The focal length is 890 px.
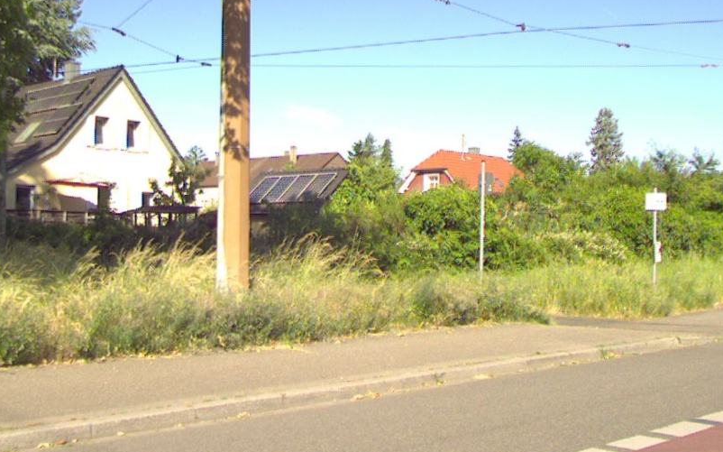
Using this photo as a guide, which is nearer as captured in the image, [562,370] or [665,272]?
[562,370]

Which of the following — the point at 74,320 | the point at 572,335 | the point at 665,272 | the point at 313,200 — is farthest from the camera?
the point at 313,200

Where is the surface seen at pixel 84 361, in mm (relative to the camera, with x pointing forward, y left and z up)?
(8982, 2866, -1347)

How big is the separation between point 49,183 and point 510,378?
30.2 m

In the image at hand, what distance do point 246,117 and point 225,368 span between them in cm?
454

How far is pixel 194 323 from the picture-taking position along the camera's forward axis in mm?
10251

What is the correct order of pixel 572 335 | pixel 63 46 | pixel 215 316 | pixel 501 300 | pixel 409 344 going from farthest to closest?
pixel 63 46 → pixel 501 300 → pixel 572 335 → pixel 409 344 → pixel 215 316

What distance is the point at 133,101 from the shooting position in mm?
39186

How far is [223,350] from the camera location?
10023mm

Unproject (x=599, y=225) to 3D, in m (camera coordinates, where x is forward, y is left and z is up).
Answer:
(28.80, -7.29, 0.01)

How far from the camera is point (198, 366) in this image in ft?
29.9

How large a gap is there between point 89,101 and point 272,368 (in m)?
30.7

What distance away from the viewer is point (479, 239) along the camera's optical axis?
74.6ft

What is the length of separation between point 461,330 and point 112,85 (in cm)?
2911

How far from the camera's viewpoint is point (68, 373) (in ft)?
27.2

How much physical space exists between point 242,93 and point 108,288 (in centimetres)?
379

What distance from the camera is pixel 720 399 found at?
897cm

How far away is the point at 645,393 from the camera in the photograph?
9.14 meters

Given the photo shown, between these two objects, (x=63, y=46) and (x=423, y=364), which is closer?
(x=423, y=364)

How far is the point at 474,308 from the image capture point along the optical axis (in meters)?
14.1

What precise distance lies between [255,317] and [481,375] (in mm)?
2701

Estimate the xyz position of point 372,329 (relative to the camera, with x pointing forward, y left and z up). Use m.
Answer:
(12.45, -0.13, -1.38)

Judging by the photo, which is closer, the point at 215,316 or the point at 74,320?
the point at 74,320
